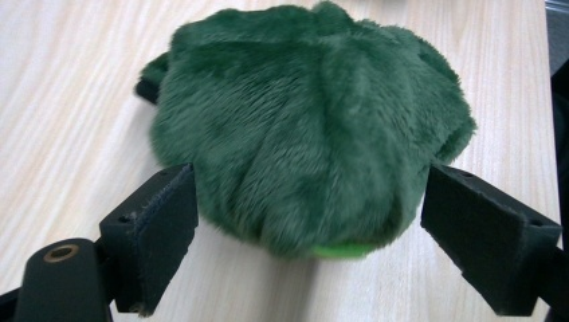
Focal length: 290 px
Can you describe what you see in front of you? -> A fuzzy dark green piece of material lies in a rumpled heap on a pale wood-grain surface. A bit of bright lime green shows at its lower edge, and a small black part pokes out at its upper left. My two black gripper jaws are visible at the lower left and lower right.
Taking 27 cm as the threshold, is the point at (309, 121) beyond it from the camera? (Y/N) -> N
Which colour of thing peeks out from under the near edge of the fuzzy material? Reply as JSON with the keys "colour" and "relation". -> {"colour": "lime green", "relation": "under"}
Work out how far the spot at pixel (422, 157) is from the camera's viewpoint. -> approximately 11.5 cm
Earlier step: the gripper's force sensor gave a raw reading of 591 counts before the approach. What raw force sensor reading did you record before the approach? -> 591 counts
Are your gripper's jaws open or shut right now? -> My gripper's jaws are open, with a wide gap between them.
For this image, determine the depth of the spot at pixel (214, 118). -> approximately 12.2 cm
